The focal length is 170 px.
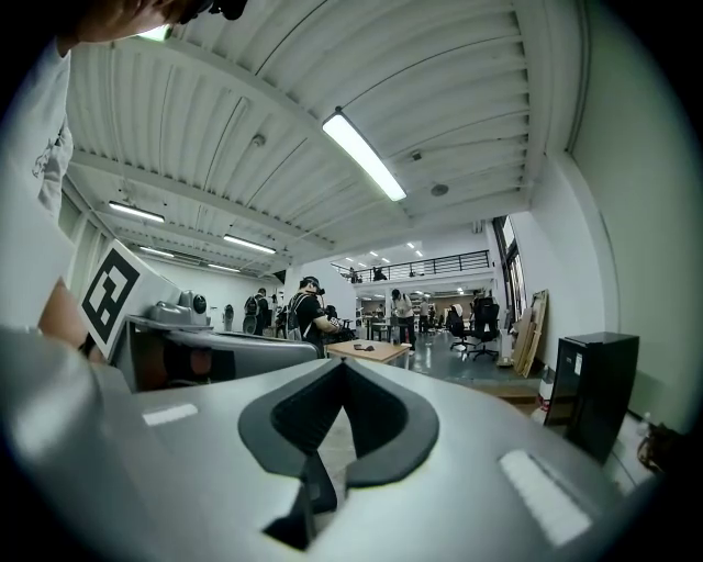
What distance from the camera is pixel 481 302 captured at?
277.5 cm

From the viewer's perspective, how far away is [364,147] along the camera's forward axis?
45.59 inches

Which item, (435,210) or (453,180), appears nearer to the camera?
(453,180)

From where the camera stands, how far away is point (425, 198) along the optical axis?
2194 mm

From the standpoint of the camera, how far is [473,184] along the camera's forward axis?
1.760m

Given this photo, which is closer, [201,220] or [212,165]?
[212,165]

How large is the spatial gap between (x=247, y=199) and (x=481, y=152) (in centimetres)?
318.4

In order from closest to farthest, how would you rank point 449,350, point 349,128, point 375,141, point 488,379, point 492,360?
point 349,128
point 375,141
point 488,379
point 492,360
point 449,350

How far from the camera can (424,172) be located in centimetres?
172.7

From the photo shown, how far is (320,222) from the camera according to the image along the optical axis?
118.12 inches

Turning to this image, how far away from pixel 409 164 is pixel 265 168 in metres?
1.699

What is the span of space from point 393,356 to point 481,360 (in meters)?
2.190

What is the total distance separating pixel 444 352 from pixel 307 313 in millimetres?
3536

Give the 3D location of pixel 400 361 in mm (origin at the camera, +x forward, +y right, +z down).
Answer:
(2916, 976, 1611)

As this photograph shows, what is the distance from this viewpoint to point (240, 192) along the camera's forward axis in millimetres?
2030

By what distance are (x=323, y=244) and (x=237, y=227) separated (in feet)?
6.323

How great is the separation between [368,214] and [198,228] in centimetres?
383.5

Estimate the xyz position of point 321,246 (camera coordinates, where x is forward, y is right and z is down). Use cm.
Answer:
(369.3, -64.1, -71.8)

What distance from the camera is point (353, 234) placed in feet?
11.468

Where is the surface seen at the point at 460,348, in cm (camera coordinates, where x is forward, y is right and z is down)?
(361.4, 286.2, 181.8)

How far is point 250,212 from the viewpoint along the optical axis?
8.072ft

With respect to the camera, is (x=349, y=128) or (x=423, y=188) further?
(x=423, y=188)

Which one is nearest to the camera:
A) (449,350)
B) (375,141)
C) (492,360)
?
(375,141)
